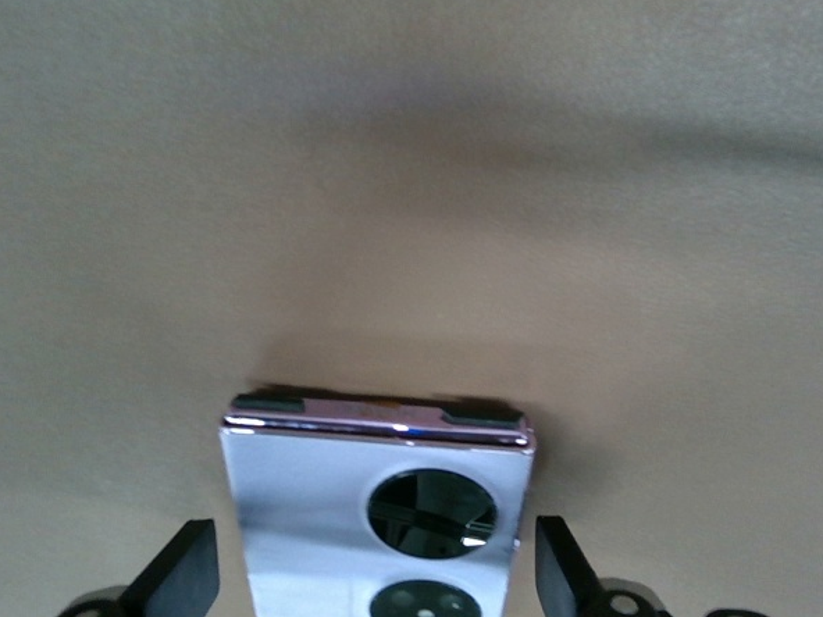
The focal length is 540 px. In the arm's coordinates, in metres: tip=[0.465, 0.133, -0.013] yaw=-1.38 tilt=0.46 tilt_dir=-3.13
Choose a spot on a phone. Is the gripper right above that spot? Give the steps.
Phone: pixel (326, 512)
Going straight down, the gripper lands at: (379, 527)
Error right in the picture ≈ -0.010 m
Error up in the picture ≈ 0.027 m
Picture right, in the arm's axes = (cos(yaw), sin(yaw)) = (cos(-1.38), sin(-1.38)) = (0.190, -0.982)
Picture up, in the arm's axes = (-sin(yaw), cos(yaw)) = (0.982, 0.190)
Move = error right × picture right + error up × picture up = -0.010 × (0.190, -0.982) + 0.027 × (0.982, 0.190) = (0.025, 0.015) m
Goal = tip + move = (0.465, 0.133) + (0.025, 0.015) = (0.490, 0.148) m
Distance to move = √(0.025² + 0.015²) = 0.029 m
Lined up (within 0.02 m)? 0.029 ≥ 0.02, so no
